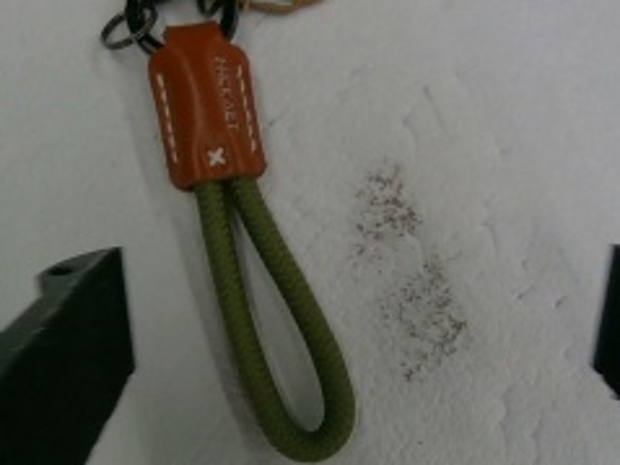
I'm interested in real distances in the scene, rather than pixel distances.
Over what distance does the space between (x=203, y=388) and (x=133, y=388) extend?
0.053 ft

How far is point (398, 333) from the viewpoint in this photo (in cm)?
13.9

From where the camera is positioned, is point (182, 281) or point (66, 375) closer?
point (66, 375)

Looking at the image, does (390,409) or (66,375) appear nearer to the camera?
(66,375)

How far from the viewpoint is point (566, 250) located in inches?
5.86

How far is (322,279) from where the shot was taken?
0.139 m

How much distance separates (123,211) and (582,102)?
0.127 meters

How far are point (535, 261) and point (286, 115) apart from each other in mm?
75

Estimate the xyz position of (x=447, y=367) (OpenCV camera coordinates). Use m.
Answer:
(0.034, 0.034, 0.139)

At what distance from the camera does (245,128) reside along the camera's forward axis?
0.132 meters

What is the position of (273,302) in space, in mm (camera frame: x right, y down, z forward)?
(-9, 17, 137)

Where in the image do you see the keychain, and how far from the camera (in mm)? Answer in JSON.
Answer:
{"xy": [239, 190], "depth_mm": 132}

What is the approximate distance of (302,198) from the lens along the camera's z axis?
14.2cm

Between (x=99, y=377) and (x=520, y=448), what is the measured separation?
0.104m

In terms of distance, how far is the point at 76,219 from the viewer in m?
0.134

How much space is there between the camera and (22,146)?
0.136 meters

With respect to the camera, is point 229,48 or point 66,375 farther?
point 229,48

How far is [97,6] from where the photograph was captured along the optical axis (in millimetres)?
146
